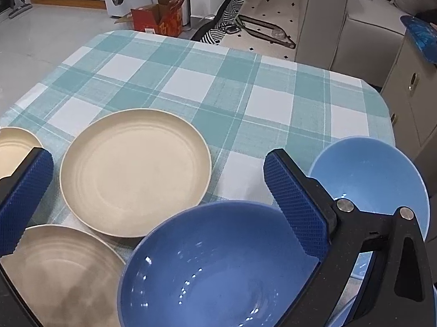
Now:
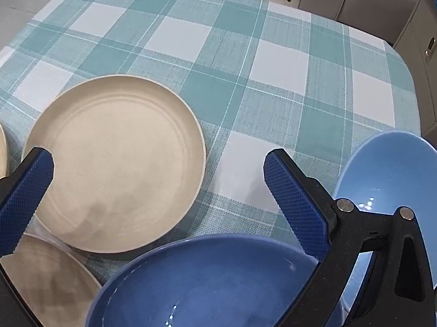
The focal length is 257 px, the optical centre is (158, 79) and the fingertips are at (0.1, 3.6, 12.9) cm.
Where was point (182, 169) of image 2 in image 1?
[192, 176]
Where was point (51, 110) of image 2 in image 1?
[84, 135]
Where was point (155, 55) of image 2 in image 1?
[170, 97]
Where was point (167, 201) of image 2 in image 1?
[179, 199]
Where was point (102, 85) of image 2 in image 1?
[128, 116]
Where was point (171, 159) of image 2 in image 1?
[183, 170]
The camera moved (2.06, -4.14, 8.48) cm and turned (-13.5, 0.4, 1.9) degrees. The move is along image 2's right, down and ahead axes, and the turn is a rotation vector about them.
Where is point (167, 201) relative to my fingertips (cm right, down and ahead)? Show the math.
Match in image 1: (179, 199)
Lens distortion: noticeable, but triangulation still works here
Corrected for the turn = (179, 199) rotated by (13.5, -0.4, -1.9) degrees = (178, 131)
Parallax in y = 131 - 201 = -70 px
Pixels from centre = 131 - 79 = 52 px
Depth = (focal length * move down - pixels from centre * move ahead) / parallax = (257 * (-4.14) - 52 * 8.48) / (-70) = (-1063.98 - 440.96) / (-70) = -1504.94 / (-70) = 21.5 cm
Right of the camera: about 0.7 cm
Down from the camera: about 11.2 cm
Offset = (right, down, depth) - fingertips = (0.7, 11.2, 21.5) - (0.1, 3.6, 12.9) = (0.6, 7.6, 8.6) cm
Between the fingers? no
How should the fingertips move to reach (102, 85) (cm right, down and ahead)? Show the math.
Match in image 1: (128, 116)
Lens distortion: small
Corrected for the turn = (128, 116) rotated by (13.5, -0.4, -1.9) degrees = (127, 56)
Parallax in y = 56 - 85 = -29 px
Pixels from centre = 56 - 79 = -23 px
Depth = (focal length * move down - pixels from centre * move ahead) / parallax = (257 * (-4.14) - (-23) * 8.48) / (-29) = (-1063.98 - (-195.04)) / (-29) = -868.94 / (-29) = 30.0 cm
Right of the camera: about -6.7 cm
Down from the camera: about 0.6 cm
Offset = (right, down, depth) - fingertips = (-6.7, 0.6, 30.0) - (0.1, 3.6, 12.9) = (-6.8, -3.0, 17.1) cm
Between the fingers? no
